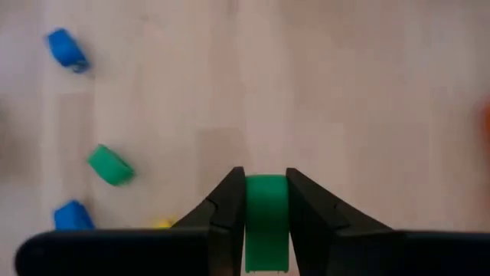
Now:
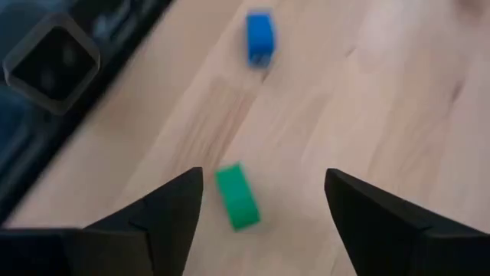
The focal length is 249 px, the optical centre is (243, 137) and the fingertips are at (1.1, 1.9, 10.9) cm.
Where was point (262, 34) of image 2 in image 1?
[67, 47]
